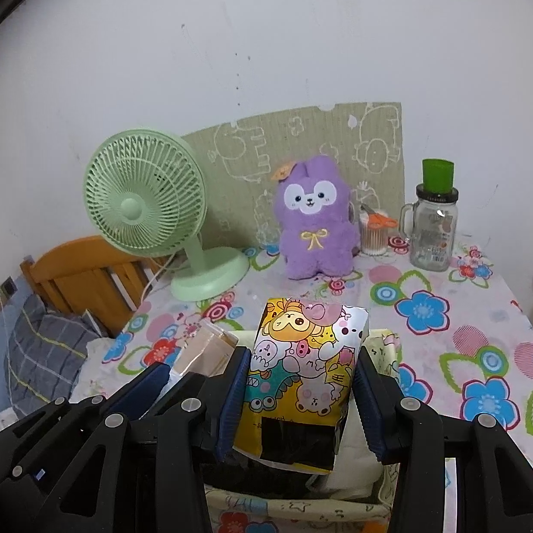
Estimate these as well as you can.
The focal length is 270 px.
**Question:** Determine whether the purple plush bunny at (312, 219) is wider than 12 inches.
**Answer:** no

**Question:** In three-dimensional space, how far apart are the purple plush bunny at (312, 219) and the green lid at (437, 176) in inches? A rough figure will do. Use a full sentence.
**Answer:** The straight-line distance between the purple plush bunny at (312, 219) and the green lid at (437, 176) is 8 inches.

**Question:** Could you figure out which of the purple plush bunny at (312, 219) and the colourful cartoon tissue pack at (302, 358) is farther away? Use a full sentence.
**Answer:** Given the purple plush bunny at (312, 219) and the colourful cartoon tissue pack at (302, 358), the farther one from the lens is the purple plush bunny.

